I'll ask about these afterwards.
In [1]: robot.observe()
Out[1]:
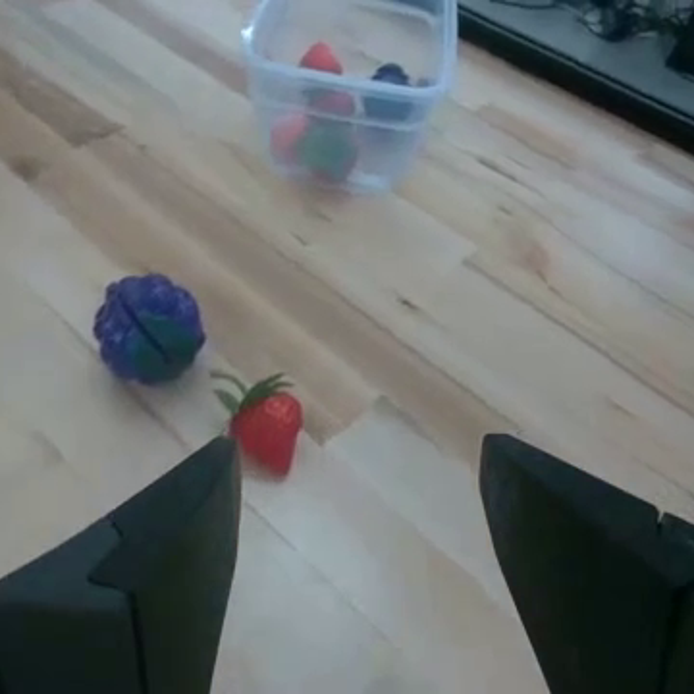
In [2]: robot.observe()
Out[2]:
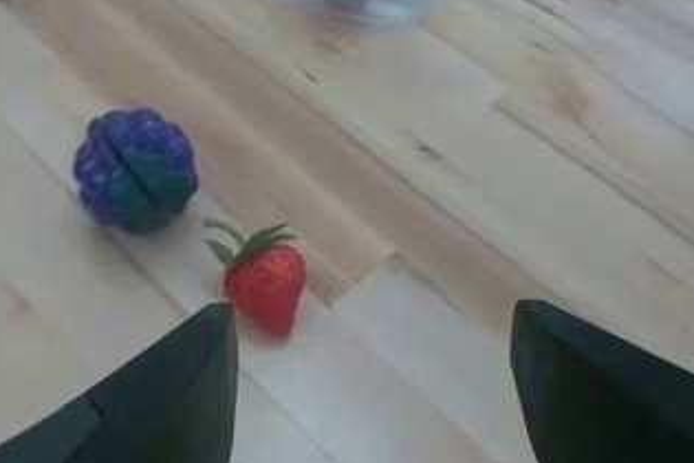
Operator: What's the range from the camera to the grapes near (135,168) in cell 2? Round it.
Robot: 27 cm
